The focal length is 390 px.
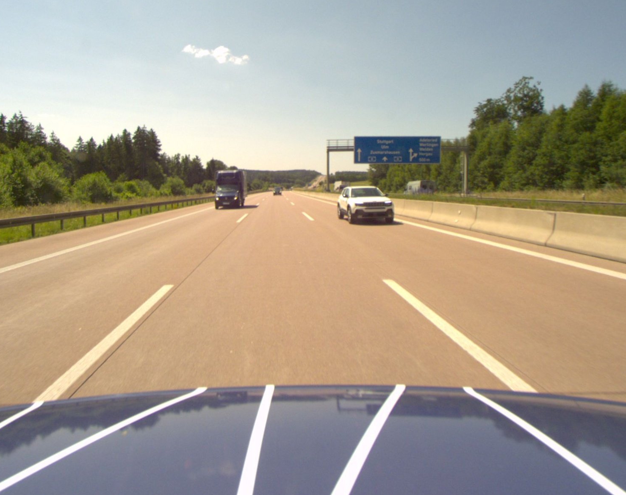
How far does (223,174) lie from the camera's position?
3112cm

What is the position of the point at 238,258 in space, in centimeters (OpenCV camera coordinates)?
(-186, 23, 927)

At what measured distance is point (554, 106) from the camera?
2488 inches

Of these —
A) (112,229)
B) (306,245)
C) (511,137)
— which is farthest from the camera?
(511,137)

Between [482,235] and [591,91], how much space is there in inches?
2322

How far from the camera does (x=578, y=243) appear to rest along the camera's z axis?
9013 mm

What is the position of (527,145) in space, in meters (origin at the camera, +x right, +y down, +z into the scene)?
(30.87, -15.28, 59.08)

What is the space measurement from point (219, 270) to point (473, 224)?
9.01 metres

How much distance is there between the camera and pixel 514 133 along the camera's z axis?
6909 centimetres

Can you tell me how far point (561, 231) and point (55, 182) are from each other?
5443cm

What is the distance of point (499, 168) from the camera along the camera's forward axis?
68.4 metres

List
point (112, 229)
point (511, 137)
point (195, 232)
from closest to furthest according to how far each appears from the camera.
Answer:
point (195, 232)
point (112, 229)
point (511, 137)

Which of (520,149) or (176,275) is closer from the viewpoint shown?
(176,275)

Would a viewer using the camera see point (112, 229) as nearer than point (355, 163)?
Yes

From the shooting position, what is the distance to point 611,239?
826cm

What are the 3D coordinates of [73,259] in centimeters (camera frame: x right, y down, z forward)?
(-614, 32, 928)

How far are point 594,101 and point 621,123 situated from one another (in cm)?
877

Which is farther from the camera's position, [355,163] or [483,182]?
[483,182]

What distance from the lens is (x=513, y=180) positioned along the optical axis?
62916mm

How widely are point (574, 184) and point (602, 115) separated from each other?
8870mm

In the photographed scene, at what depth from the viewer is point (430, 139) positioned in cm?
5670

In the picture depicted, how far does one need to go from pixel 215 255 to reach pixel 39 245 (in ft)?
22.8

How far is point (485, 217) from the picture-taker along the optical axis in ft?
41.6
